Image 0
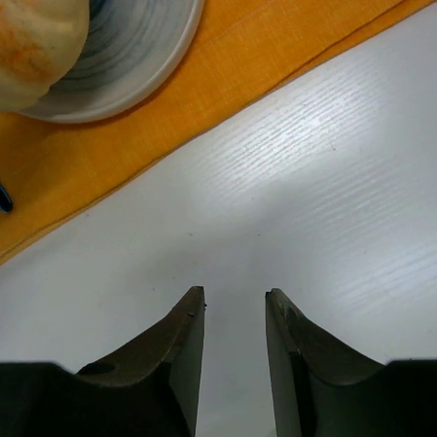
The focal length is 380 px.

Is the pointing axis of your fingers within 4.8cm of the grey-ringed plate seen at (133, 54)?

No.

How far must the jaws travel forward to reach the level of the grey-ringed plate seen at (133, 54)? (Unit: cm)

16.7

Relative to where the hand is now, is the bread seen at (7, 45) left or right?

left

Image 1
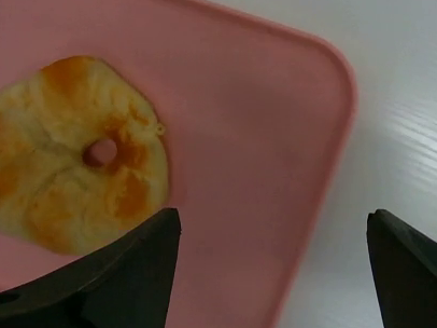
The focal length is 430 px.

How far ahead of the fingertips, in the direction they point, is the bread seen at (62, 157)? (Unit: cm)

7.0

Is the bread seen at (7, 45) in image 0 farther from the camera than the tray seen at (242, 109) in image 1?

No.

